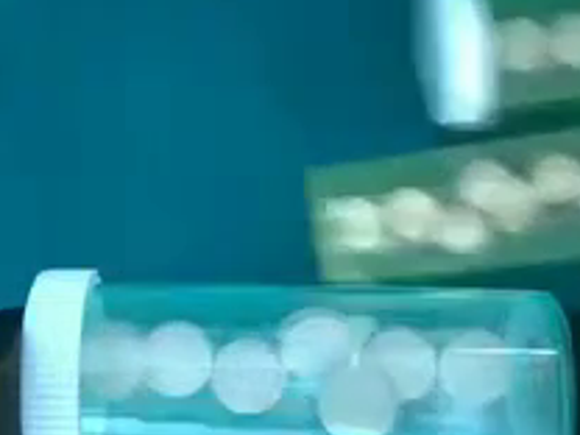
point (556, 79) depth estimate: 6.4 inches
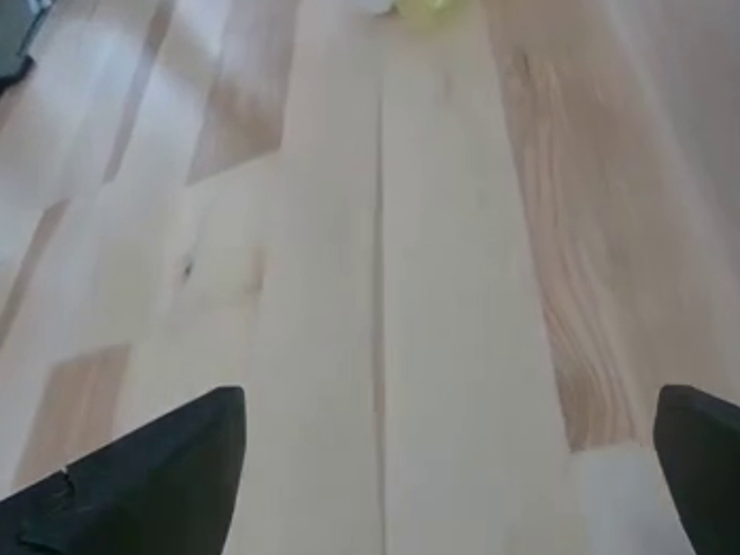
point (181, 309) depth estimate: 9.4 inches
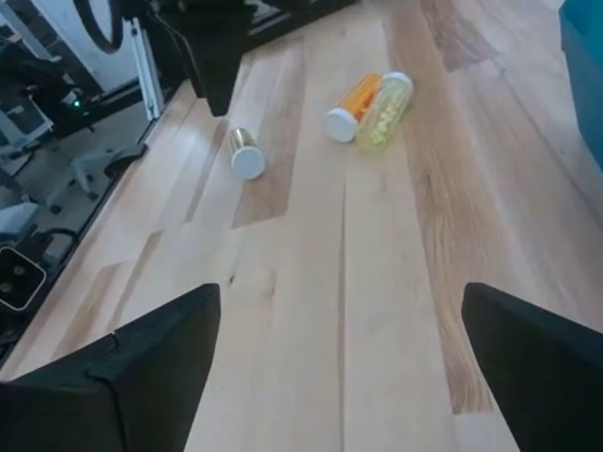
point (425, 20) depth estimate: 16.2 inches
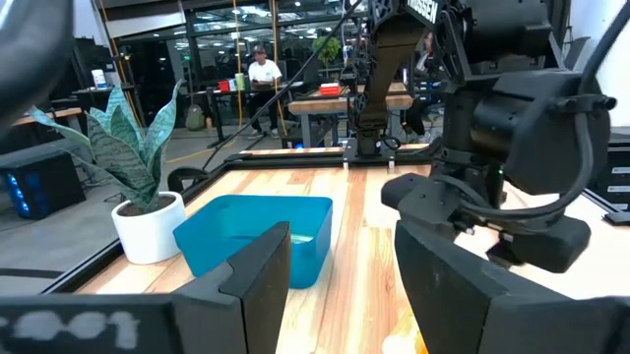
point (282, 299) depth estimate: 3.6 inches
